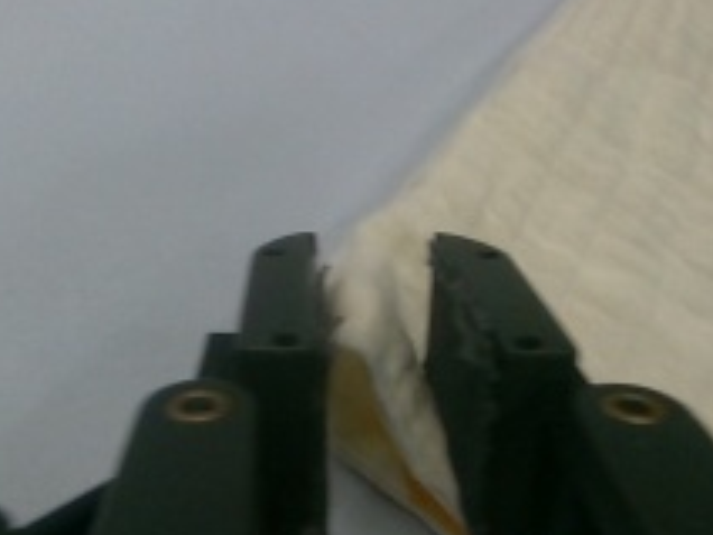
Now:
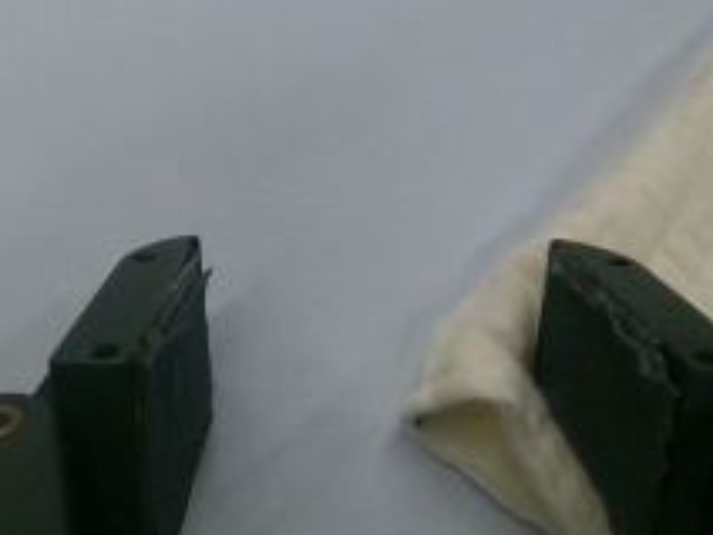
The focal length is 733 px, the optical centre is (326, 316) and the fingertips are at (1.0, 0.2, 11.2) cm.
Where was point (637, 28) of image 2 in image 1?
[462, 33]
